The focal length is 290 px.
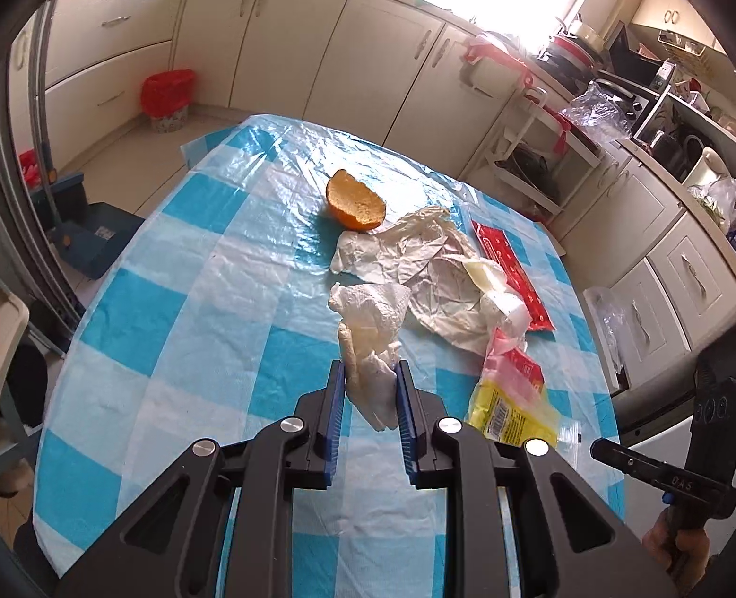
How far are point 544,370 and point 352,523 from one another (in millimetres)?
217

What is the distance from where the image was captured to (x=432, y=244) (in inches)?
9.61

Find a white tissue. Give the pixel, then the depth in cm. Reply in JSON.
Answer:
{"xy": [371, 319], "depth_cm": 12.7}

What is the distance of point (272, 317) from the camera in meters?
0.17

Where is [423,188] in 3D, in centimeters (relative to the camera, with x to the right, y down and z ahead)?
(6.8, -13.5, 33.4)

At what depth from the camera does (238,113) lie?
1028 mm

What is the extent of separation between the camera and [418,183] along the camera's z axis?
0.34 meters

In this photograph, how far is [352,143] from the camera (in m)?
0.34

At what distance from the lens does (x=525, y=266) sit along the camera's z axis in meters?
0.33

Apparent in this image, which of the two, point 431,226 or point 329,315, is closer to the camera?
point 329,315

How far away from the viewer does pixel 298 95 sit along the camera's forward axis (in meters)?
0.97

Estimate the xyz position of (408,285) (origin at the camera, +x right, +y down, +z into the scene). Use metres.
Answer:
(0.030, -0.010, 0.218)

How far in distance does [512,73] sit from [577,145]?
34.2 cm

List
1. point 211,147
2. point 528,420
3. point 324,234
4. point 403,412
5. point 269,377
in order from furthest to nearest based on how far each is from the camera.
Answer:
point 211,147 → point 324,234 → point 528,420 → point 269,377 → point 403,412

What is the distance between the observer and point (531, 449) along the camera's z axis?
0.204 ft

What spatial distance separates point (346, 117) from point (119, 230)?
95.5cm

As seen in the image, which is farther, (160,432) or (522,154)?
(522,154)

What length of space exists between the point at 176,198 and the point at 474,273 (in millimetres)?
255

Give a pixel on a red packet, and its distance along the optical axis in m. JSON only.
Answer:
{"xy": [515, 272], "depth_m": 0.305}

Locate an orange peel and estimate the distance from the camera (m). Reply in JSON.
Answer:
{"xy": [355, 201], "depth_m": 0.247}
